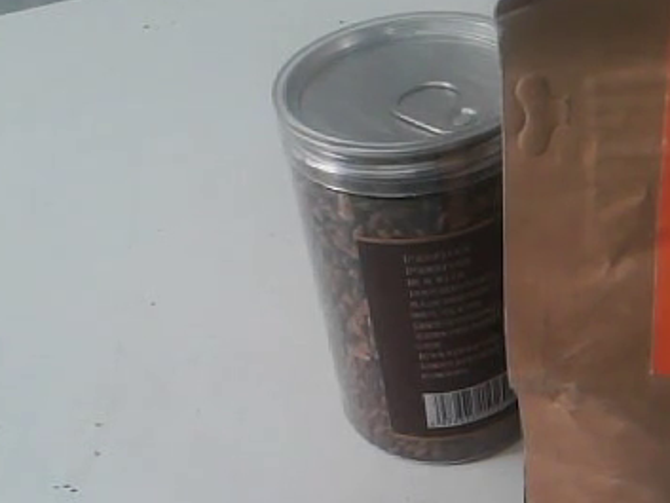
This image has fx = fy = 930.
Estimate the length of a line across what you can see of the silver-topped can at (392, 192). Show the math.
Actual size ≈ 13.8 cm
Edges: (380, 19), (412, 460)
Size in the image = √((412 − 380)² + (460 − 19)²) = 442 px
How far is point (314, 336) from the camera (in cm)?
36.9
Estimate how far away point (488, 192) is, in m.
0.234
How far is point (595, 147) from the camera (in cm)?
17.9
